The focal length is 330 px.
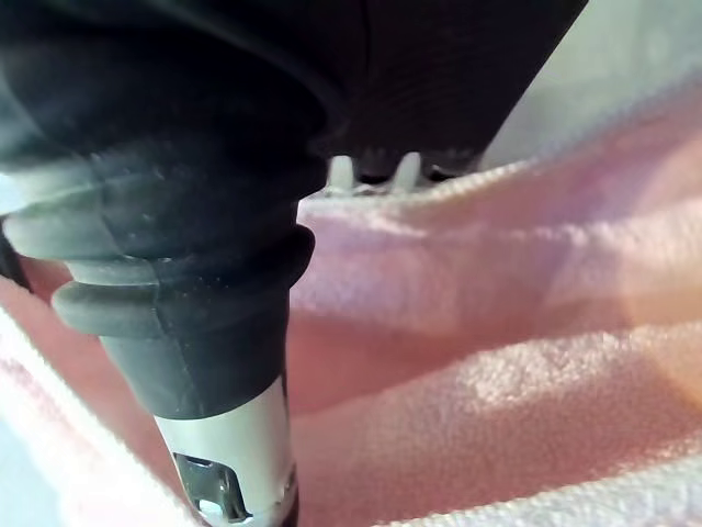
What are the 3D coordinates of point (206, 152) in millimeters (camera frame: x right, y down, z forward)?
(-19, -17, 47)

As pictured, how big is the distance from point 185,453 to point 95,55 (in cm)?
7.1

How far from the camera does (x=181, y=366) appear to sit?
0.203 feet

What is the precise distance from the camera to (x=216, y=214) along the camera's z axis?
0.052m

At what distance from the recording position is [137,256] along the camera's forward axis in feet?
0.176

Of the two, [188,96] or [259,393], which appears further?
[259,393]

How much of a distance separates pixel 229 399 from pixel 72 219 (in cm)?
4.1

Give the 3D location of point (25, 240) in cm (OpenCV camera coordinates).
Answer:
(-5.2, -0.6, 5.4)

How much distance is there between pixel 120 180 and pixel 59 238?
0.017 metres

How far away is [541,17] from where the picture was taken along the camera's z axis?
0.061m

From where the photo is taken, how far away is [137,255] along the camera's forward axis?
5.4 cm

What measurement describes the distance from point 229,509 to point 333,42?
3.77 inches

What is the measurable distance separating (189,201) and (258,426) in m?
0.049

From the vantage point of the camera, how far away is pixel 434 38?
61 mm

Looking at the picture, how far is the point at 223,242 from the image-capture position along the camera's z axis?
0.055m

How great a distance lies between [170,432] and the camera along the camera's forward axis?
6.9 centimetres

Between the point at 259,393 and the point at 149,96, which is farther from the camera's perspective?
the point at 259,393

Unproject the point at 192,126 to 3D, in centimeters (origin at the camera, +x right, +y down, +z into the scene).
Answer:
(-2.0, -2.0, 4.5)

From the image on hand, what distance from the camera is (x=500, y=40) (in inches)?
2.51
